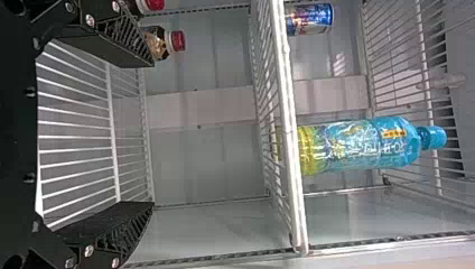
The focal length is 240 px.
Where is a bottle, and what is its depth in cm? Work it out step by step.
Position in the image: (378, 142)
Endpoints: (370, 120), (375, 168)
Size in the image = sqrt((375 - 370)**2 + (168 - 120)**2) = 48 px
Physical size ~ 6.0 cm
Distance from the camera = focal length * physical size / size in the image = 240 * 6.0 / 48 = 30.0 cm
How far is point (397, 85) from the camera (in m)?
0.56
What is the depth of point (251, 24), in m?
0.60
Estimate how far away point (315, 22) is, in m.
0.44
